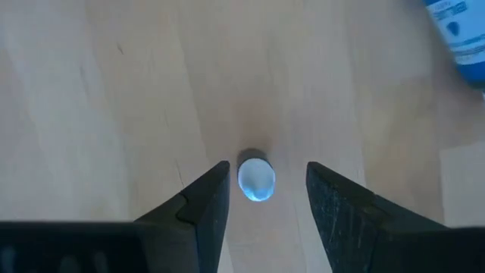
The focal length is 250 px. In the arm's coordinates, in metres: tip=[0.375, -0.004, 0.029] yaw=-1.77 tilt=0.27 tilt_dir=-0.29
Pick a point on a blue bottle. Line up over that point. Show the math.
Blue bottle: pixel (457, 14)
Going straight down, the gripper lands at: (263, 174)
Offset right in the image ≈ 0.093 m
Offset up in the image ≈ 0.076 m
Image right, in the arm's axes = (cos(yaw), sin(yaw)) = (cos(-1.77), sin(-1.77)) = (-0.198, -0.980)
Image up, in the arm's axes = (-sin(yaw), cos(yaw)) = (0.980, -0.198)
Move = offset right × image right + offset up × image up = 0.093 × (-0.198, -0.980) + 0.076 × (0.980, -0.198) = (0.056, -0.106) m
Target = tip + move = (0.375, -0.004) + (0.056, -0.106) = (0.431, -0.110) m
Length of the move = √(0.056² + (-0.106)²) = 0.120 m
Lined up before moving (within 0.02 m)? 0.120 ≥ 0.02, so no
